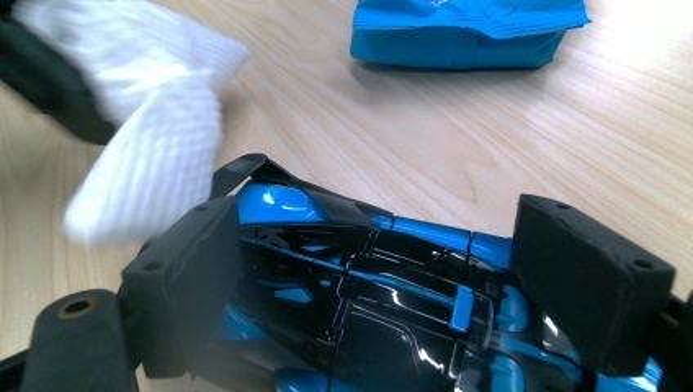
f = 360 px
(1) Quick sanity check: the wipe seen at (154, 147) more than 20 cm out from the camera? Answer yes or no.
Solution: no
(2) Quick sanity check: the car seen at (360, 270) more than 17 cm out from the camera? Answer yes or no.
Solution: no
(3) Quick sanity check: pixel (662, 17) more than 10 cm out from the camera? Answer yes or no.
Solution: yes
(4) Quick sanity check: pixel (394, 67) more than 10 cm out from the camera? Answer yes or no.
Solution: yes
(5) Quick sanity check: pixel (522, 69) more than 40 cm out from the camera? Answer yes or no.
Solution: no
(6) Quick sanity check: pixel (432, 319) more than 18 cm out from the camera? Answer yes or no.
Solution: no
